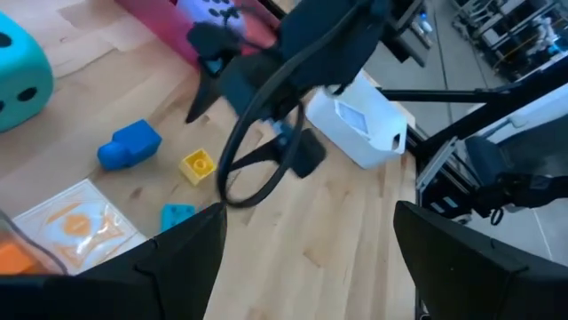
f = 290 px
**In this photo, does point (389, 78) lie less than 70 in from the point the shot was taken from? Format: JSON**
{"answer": false}

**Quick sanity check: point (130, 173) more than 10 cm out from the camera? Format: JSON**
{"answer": true}

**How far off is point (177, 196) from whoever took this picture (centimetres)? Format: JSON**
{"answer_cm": 33.5}

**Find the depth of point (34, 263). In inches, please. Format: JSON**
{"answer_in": 8.8}

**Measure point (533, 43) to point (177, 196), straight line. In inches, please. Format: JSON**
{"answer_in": 214.1}

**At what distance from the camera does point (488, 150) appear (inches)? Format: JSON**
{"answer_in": 87.8}

